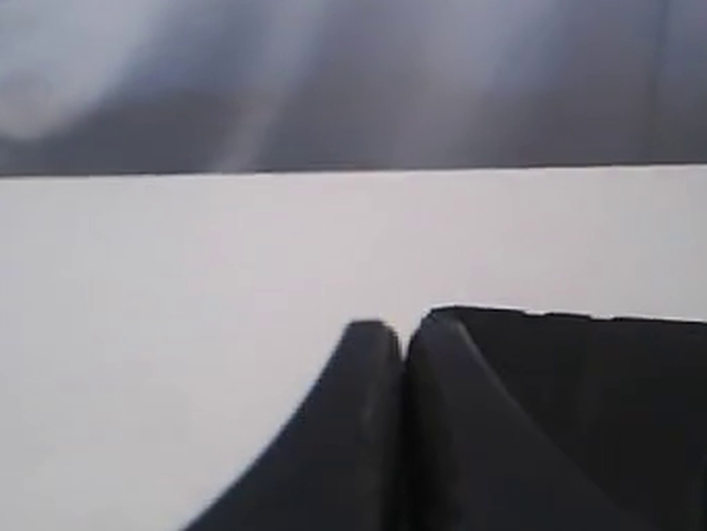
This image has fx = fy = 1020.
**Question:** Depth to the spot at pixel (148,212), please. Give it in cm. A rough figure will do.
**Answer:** 83 centimeters.

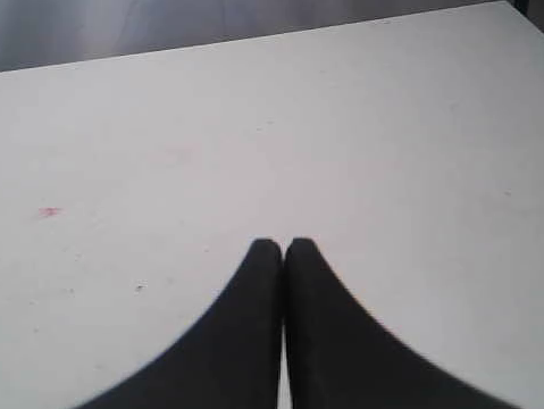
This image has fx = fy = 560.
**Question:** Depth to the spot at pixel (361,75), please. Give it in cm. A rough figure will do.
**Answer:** 56 centimeters.

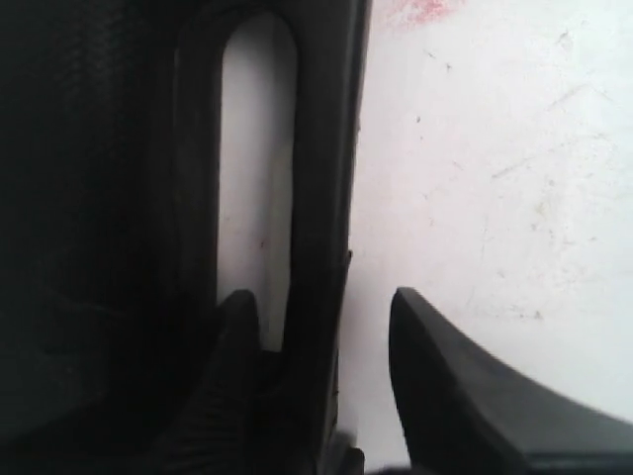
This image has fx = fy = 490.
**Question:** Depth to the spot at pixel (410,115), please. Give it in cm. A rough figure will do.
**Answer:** 14 centimeters.

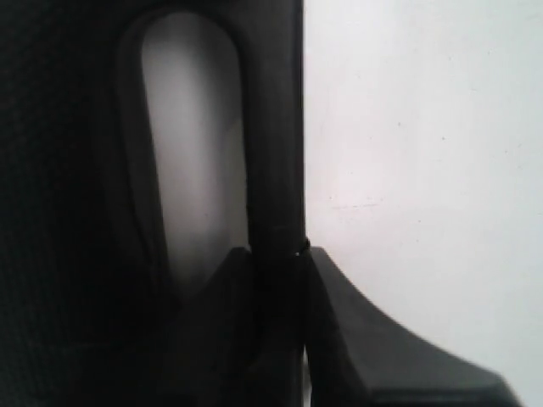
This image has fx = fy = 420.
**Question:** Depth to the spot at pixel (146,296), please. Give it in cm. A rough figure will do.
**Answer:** 12 centimeters.

